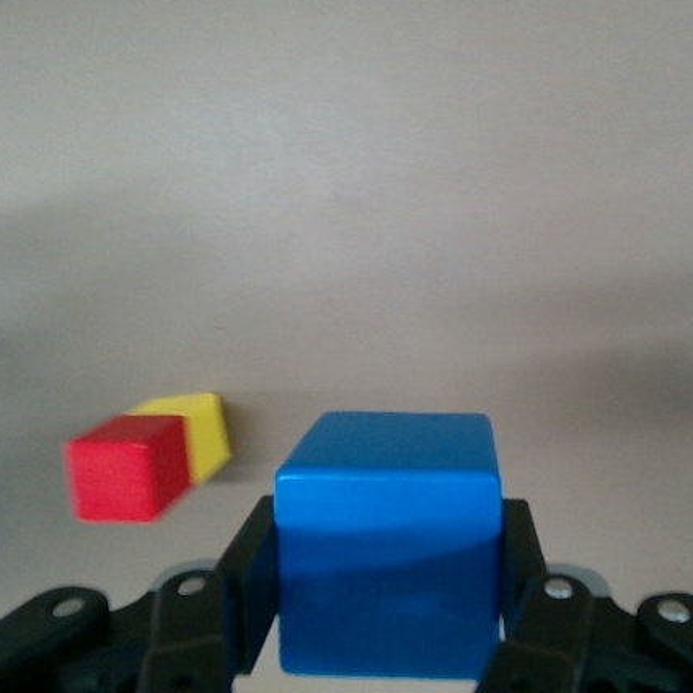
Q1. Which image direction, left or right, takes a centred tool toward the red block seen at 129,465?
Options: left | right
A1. left

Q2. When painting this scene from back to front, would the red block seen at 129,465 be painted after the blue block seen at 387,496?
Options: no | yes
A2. no

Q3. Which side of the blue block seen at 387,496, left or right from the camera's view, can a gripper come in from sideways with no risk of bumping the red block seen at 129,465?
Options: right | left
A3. right

